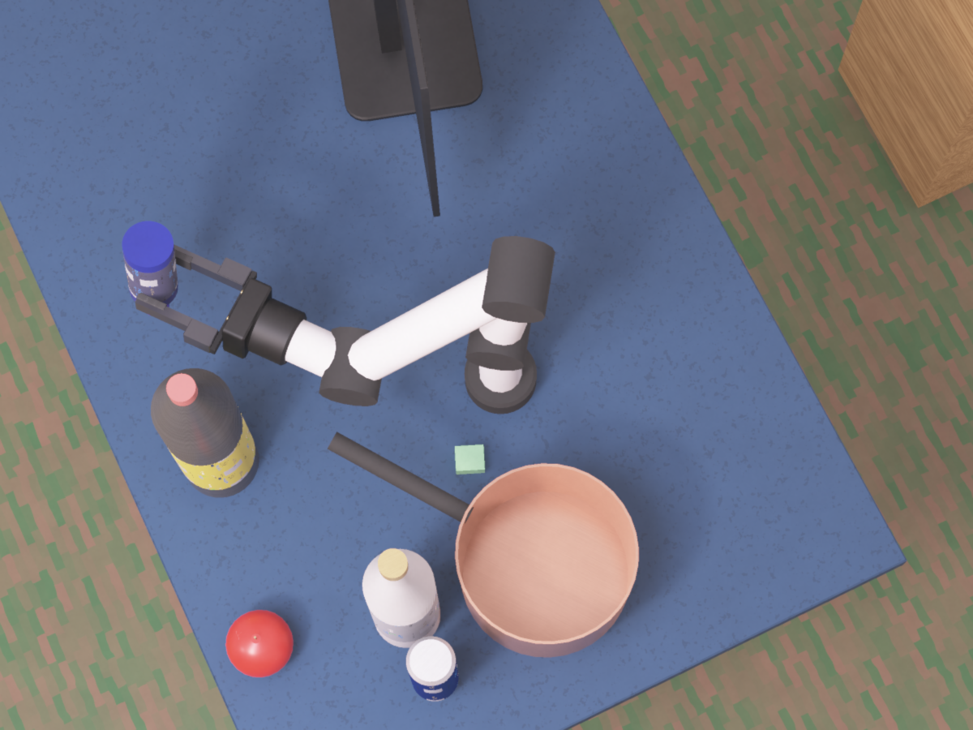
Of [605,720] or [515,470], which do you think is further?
[605,720]

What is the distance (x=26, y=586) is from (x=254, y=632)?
1144 mm

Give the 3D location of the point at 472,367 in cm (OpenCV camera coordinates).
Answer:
(-1.6, 0.3, 245.5)

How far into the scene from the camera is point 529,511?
7.997 ft

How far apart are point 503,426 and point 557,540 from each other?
15.0 cm

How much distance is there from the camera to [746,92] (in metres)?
3.602

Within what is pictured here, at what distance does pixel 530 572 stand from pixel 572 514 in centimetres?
8.2

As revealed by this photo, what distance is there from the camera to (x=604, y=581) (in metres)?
2.414

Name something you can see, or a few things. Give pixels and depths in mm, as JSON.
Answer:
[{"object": "bottle", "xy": [150, 261], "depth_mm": 2225}]

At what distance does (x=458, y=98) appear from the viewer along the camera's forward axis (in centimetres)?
257.7

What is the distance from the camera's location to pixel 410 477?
232.4 cm

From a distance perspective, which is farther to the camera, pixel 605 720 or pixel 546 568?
pixel 605 720

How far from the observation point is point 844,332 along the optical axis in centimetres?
347.9

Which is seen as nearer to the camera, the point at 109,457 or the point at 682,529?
the point at 682,529

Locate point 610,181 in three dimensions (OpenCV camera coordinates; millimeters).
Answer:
(150, -221, 2555)

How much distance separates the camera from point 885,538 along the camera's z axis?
7.964ft

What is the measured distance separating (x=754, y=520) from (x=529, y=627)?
11.32 inches

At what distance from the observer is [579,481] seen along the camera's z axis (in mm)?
2370
